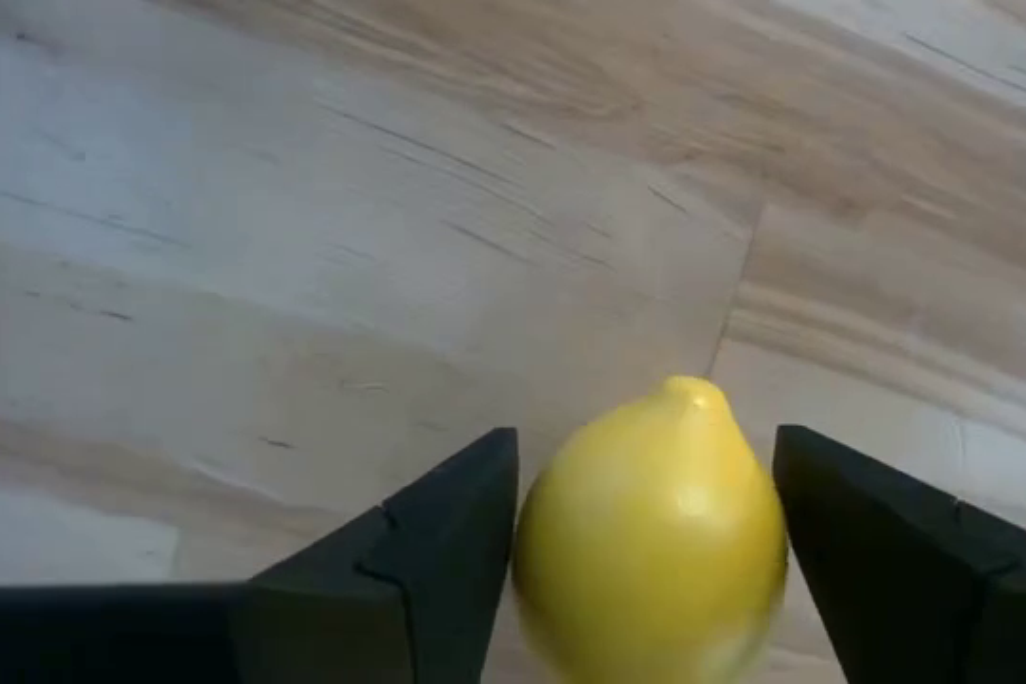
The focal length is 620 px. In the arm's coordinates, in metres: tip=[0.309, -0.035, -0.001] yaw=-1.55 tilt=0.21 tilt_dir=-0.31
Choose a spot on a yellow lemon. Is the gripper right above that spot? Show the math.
Yellow lemon: pixel (648, 532)
Going straight down, the gripper lands at: (659, 448)
Gap right in the picture ≈ -0.006 m
Gap up in the picture ≈ -0.003 m
Picture right, in the arm's axes = (cos(yaw), sin(yaw)) = (cos(-1.55), sin(-1.55)) = (0.021, -1.000)
Picture up, in the arm's axes = (-sin(yaw), cos(yaw)) = (1.000, 0.021)
Move = gap right × picture right + gap up × picture up = -0.006 × (0.021, -1.000) + (-0.003) × (1.000, 0.021) = (-0.003, 0.006) m
New position = tip + move = (0.309, -0.035) + (-0.003, 0.006) = (0.306, -0.029) m
Length of the move = √((-0.003)² + 0.006²) = 0.007 m
Lined up (within 0.02 m)? 0.007 < 0.02, so yes
